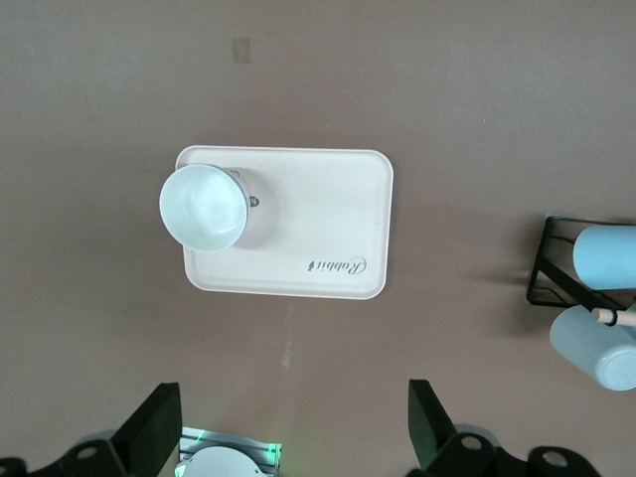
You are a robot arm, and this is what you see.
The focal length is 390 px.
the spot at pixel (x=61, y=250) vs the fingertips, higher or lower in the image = higher
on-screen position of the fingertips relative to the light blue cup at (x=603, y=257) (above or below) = below
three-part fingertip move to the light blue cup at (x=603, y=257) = right 12in; up 1in; forward 10in
